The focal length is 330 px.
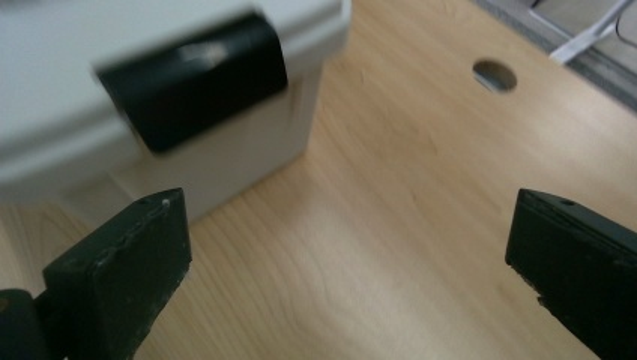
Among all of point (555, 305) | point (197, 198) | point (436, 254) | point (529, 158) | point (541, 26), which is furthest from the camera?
point (541, 26)

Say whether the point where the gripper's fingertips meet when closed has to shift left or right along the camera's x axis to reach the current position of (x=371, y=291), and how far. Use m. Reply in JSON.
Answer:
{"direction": "right", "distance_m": 0.030}

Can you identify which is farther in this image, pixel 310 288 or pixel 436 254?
pixel 436 254

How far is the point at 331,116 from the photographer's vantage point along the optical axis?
30.2 centimetres

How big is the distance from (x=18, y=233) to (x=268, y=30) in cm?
22.9

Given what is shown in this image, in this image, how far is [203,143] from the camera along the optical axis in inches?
6.93

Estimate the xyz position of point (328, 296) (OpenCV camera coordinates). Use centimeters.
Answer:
(0.7, 8.2, 22.8)

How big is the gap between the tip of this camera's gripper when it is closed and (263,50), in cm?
7.5

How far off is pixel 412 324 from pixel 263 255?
11.5 centimetres

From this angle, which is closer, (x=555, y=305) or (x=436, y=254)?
(x=555, y=305)

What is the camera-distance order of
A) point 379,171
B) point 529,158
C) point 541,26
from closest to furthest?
1. point 379,171
2. point 529,158
3. point 541,26

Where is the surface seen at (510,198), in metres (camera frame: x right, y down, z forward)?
(0.166, 0.017, 0.281)

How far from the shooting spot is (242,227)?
9.61 inches

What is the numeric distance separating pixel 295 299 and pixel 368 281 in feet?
0.178

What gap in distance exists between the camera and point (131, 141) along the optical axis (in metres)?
0.133

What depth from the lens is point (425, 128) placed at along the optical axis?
1.011 ft

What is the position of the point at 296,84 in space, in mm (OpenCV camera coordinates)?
(-12, -55, 189)

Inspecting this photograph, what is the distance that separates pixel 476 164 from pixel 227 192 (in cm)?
21.8

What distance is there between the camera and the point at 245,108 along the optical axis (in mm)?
150

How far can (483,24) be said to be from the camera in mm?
392

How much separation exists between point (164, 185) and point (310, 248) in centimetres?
11.1

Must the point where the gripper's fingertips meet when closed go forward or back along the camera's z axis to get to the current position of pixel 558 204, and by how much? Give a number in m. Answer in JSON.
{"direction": "back", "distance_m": 0.039}

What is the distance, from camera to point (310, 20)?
0.156 meters

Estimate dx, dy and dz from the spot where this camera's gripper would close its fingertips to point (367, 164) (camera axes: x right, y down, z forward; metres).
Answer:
(0.034, -0.020, 0.170)

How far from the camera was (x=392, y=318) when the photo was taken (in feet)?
0.740

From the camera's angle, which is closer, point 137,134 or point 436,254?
point 137,134
